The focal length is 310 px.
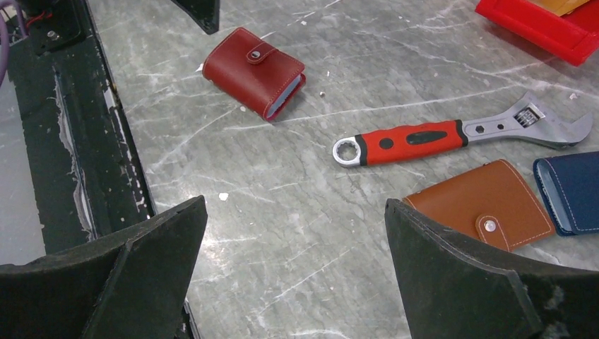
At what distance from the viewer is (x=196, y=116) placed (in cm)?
36.7

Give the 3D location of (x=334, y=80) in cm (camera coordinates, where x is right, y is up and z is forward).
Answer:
(3.5, 10.3, 36.1)

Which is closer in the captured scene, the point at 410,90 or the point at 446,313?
the point at 446,313

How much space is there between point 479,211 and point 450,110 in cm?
11.8

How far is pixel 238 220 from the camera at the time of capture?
31.7cm

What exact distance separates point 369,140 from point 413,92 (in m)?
0.08

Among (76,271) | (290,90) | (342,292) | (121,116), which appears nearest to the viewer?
(76,271)

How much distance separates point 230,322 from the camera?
0.28 metres

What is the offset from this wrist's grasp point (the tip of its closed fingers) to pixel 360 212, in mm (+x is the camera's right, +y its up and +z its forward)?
(61, -25, 156)

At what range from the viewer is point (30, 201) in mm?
349

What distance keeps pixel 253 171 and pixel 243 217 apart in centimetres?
5.2

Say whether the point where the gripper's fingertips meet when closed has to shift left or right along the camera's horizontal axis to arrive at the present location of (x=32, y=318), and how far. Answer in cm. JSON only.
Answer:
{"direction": "left", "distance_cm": 4.5}

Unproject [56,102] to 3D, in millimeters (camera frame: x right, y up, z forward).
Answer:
(-322, 85, 394)

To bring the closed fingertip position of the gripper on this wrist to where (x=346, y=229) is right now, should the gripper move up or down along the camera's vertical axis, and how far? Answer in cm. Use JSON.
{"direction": "down", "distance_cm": 4.1}

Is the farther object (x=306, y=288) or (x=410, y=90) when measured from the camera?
(x=410, y=90)

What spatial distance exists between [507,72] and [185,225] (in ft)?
1.22

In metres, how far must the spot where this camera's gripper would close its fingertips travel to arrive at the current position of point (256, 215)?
0.18

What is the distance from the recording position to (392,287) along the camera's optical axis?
279 mm

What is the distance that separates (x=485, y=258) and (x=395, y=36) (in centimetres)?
35.6

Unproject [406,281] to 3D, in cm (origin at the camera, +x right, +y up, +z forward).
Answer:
(3.9, -4.4, 11.8)

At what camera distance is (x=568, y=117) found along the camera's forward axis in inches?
12.38

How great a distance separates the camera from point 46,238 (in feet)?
1.08

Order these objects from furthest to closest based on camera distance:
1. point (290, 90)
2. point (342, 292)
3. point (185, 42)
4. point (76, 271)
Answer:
point (185, 42) → point (290, 90) → point (342, 292) → point (76, 271)

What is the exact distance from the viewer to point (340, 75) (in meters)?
0.36

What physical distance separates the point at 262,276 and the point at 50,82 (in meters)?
0.39

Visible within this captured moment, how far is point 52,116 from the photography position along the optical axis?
386mm

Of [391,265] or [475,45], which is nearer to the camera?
[391,265]
